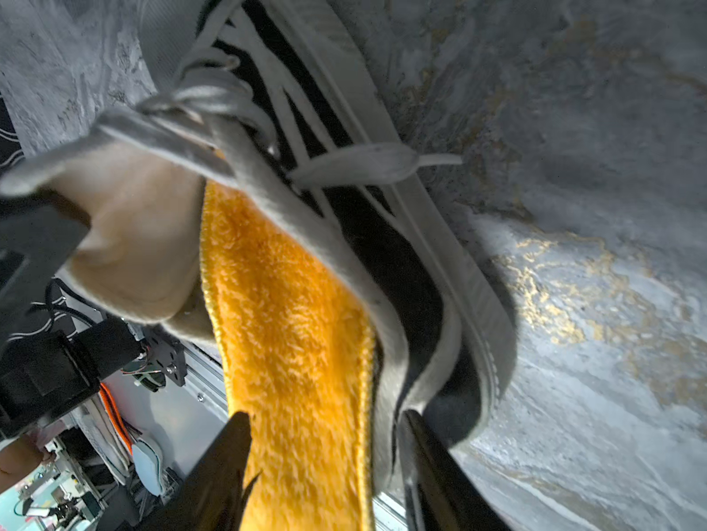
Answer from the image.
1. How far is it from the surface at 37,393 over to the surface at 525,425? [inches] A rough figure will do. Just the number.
17
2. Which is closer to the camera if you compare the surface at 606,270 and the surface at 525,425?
surface at 606,270
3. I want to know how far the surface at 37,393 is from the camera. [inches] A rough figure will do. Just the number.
11
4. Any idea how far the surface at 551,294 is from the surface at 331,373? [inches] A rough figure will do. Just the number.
4
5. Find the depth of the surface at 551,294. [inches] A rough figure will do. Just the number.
5
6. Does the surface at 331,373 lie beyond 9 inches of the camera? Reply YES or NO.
NO
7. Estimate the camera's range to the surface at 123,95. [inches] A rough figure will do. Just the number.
8
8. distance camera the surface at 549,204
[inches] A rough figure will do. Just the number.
5
